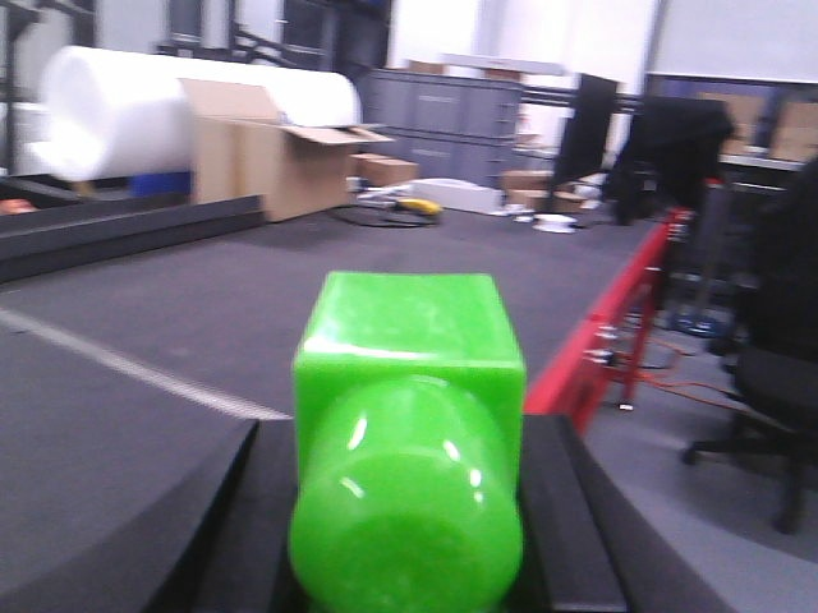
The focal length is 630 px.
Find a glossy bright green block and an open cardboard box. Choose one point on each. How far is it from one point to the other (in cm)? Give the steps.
Glossy bright green block: at (410, 345), depth ≈ 9.6 cm
Open cardboard box: at (257, 160), depth ≈ 158.3 cm
Offset in the image plane ≈ 46.0 cm
Depth offset = 158.3 − 9.6 = 148.7 cm
Distance = √(offset in the image plane² + depth offset²) = √(46.0² + 148.7²) = 155.7 cm
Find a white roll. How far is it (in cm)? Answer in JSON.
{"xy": [114, 109], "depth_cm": 158.8}
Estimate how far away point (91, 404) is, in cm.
74.6
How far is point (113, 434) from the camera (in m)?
0.69
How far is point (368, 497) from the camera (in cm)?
7.9
